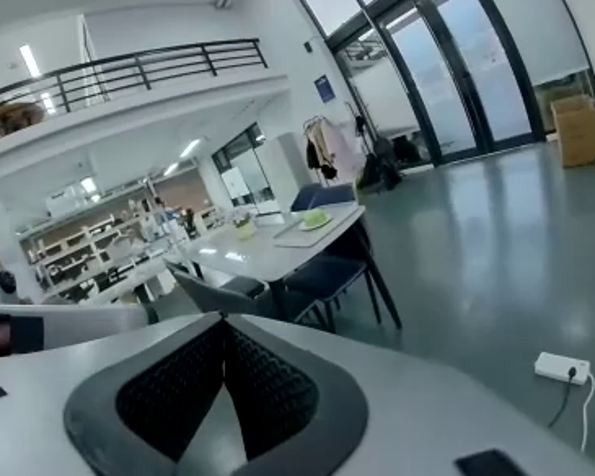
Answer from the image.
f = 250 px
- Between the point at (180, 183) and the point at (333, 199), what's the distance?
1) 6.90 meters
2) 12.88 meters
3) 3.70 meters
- 1
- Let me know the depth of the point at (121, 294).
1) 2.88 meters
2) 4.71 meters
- 1
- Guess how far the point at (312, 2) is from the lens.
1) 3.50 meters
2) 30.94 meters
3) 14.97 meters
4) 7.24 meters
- 1
